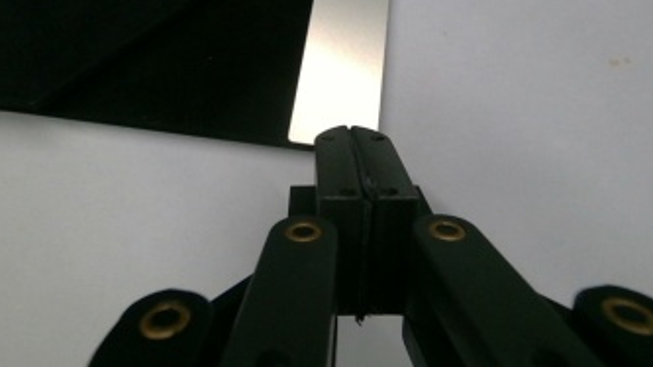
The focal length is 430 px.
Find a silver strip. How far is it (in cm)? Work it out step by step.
Pixel: (340, 75)
Edges: (313, 15), (385, 24)
Size in the image = √((385 - 313)² + (24 - 15)²) = 73 px
Real size ≈ 2.8 cm
Depth = focal length · real size / size in the image = 430 · 2.8 / 73 = 16.5 cm
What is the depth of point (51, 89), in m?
0.14
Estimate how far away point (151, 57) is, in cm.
15.4
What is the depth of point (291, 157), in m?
0.14
